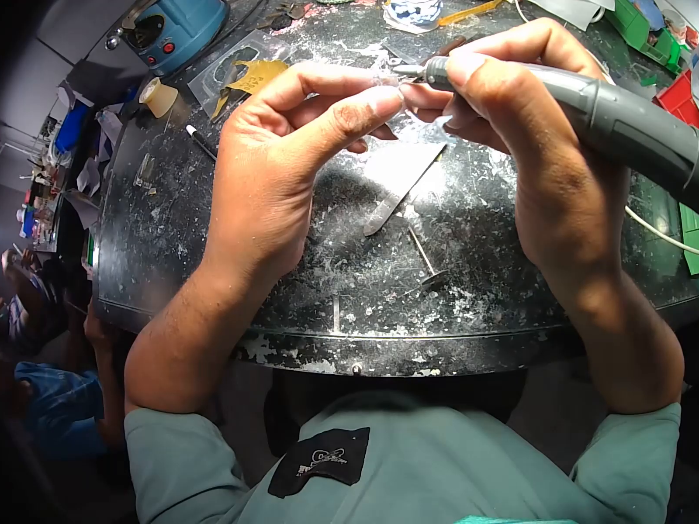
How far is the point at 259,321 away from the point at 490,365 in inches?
7.71

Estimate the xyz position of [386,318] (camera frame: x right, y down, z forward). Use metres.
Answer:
(0.028, 0.043, 0.201)

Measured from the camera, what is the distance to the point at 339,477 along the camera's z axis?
172 millimetres

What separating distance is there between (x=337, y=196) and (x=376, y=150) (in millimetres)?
51

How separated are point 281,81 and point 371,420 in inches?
13.13

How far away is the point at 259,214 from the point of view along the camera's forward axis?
11.5 cm

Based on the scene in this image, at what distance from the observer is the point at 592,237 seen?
6.9 centimetres

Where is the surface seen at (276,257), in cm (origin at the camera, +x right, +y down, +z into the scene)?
(-3.7, -0.2, 13.1)

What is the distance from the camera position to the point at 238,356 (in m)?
0.224

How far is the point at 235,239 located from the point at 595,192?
0.496ft

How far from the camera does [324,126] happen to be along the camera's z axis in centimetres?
10.9

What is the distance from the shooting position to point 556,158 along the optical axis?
5.9cm

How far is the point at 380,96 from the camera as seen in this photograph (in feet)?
0.349

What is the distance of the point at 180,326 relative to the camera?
14.8 centimetres

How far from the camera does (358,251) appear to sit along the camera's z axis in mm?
206

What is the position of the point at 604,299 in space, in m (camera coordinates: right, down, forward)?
(0.120, 0.019, 0.084)
